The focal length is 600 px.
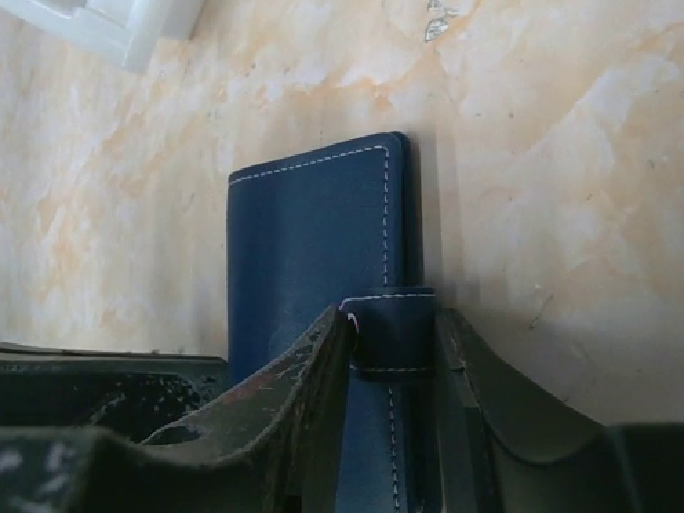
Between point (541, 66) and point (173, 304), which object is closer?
point (541, 66)

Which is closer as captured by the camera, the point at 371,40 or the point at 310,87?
the point at 371,40

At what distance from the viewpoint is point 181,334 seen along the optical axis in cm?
26.1

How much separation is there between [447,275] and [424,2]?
0.252 feet

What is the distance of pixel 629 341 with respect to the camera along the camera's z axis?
116 mm

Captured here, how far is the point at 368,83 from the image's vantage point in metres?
0.18

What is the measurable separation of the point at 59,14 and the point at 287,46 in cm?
8.7

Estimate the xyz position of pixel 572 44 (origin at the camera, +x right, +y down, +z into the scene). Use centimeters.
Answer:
(5.2, -4.8, 12.8)

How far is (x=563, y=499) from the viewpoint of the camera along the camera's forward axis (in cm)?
4.6

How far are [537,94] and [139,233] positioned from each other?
8.47 inches

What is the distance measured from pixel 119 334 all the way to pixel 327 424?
0.23 meters

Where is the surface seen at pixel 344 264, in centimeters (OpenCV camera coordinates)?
(0.1, 0.2, 16.4)

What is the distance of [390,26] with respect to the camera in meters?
0.17

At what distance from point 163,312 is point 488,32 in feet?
0.62

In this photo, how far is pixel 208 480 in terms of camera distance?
4.7 cm

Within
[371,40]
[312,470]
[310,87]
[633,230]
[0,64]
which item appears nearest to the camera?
[312,470]

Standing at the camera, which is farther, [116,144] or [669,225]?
[116,144]

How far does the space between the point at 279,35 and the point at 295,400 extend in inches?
6.35

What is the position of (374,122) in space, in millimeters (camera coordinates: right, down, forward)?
(10, -40, 176)

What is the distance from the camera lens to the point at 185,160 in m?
0.27

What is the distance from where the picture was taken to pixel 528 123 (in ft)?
0.45

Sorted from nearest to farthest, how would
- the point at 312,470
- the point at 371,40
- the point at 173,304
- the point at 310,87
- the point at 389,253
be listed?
the point at 312,470, the point at 389,253, the point at 371,40, the point at 310,87, the point at 173,304

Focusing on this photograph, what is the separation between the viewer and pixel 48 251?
0.40 meters
